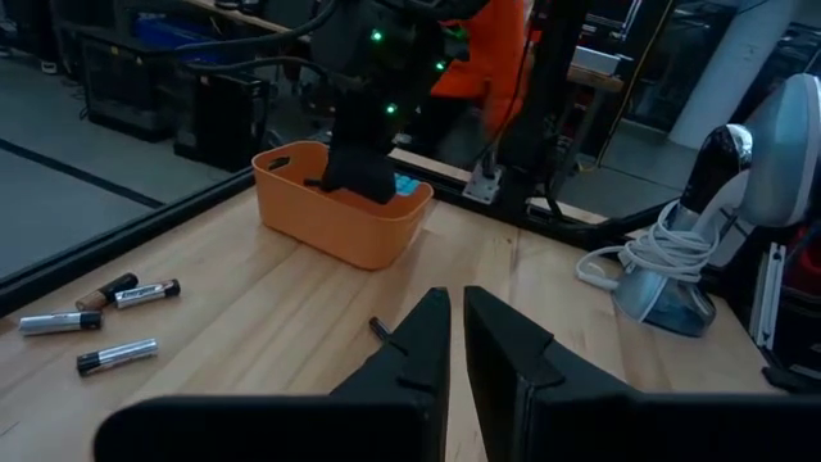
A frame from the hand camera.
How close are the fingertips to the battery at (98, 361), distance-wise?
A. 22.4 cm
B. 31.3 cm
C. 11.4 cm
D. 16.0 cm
B
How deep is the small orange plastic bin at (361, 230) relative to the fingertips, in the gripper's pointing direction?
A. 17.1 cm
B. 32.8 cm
B
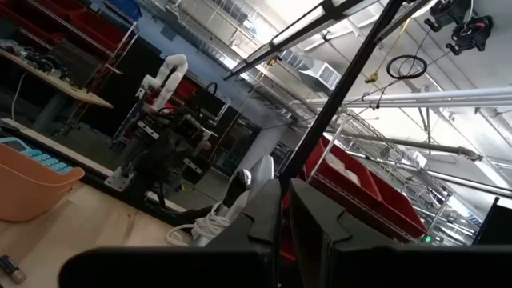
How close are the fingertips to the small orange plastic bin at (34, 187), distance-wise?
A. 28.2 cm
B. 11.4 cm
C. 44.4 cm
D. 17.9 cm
C
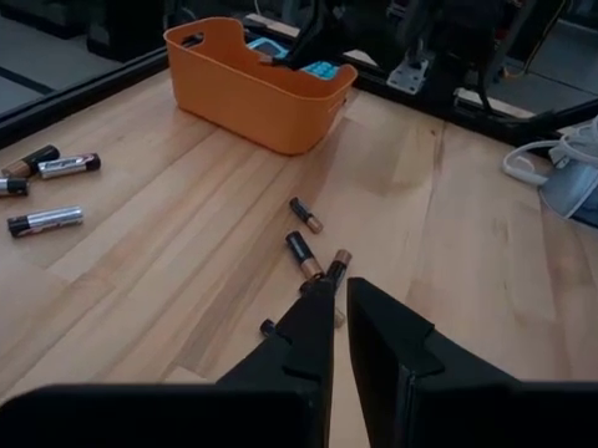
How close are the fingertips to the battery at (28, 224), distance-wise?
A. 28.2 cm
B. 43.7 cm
A
